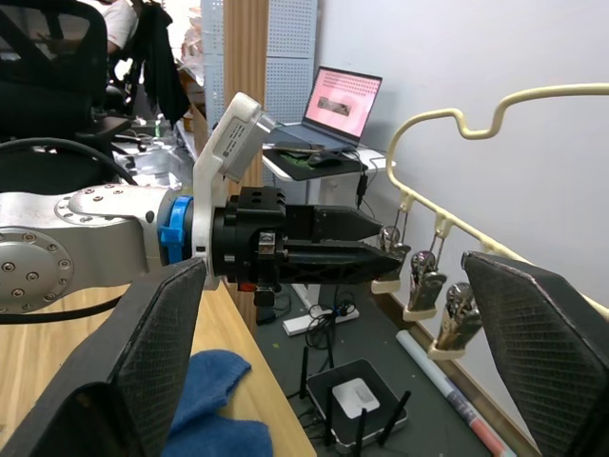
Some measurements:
* **farther of point column 172, row 368 and point column 22, row 368:** Point column 22, row 368.
* **point column 16, row 413 or point column 481, row 269 farther away:** Point column 16, row 413.
* **depth at point column 311, row 109:** 154.8 cm.
* **Euclidean point column 22, row 368–point column 57, row 32:** 125.3 cm.
* **dist point column 481, row 269 to point column 16, row 413:** 46.1 cm.
* **greater camera distance (point column 290, row 243, point column 57, row 32):** Point column 57, row 32.
